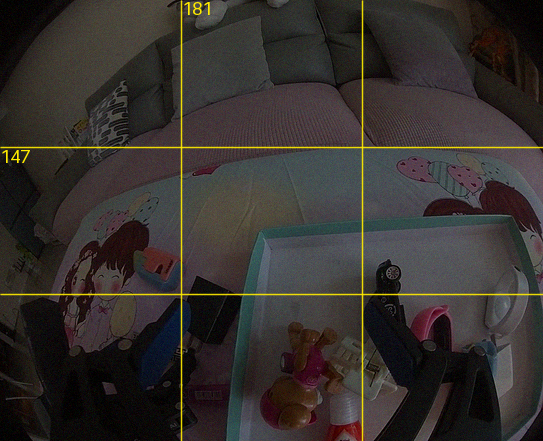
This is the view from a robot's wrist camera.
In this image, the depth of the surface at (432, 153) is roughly 236 mm.
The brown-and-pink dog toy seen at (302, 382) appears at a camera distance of 104 mm.
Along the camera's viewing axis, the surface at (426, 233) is 162 mm out.
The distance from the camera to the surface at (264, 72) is 558 mm.
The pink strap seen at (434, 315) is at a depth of 106 mm.
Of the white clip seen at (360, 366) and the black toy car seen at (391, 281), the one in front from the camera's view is the white clip.
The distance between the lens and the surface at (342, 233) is 178 mm.
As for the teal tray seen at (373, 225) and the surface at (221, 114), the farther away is the surface at (221, 114).
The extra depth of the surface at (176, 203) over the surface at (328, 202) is 73 mm.
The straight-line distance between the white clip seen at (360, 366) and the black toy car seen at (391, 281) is 63 mm.
